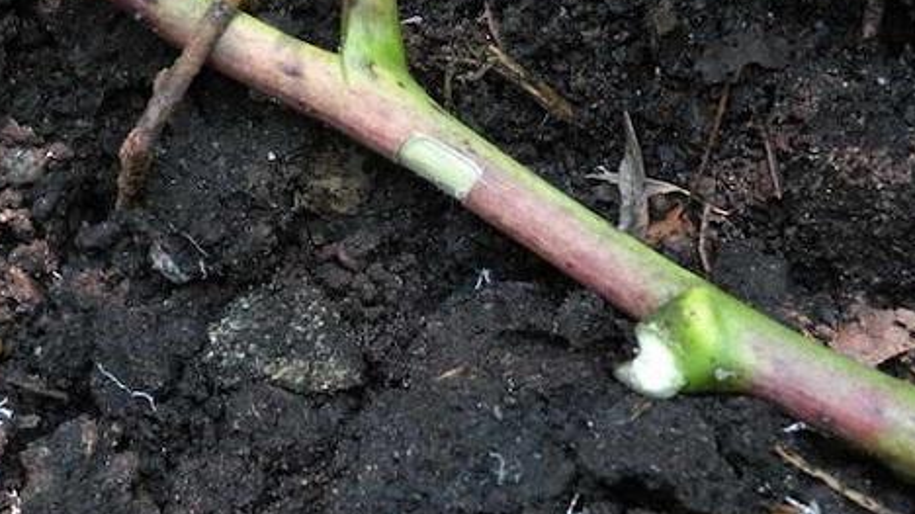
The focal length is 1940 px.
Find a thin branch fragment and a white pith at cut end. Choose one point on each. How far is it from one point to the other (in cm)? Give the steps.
Thin branch fragment: pixel (176, 86), depth ≈ 48.3 cm
White pith at cut end: pixel (652, 366), depth ≈ 44.5 cm
Gap across the image ≈ 13.0 cm
Depth gap = 48.3 − 44.5 = 3.8 cm
Total distance = √(gap across the image² + depth gap²) = √(13.0² + 3.8²) = 13.5 cm
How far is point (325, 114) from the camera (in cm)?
48.5
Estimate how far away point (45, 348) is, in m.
0.476
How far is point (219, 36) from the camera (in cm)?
48.8
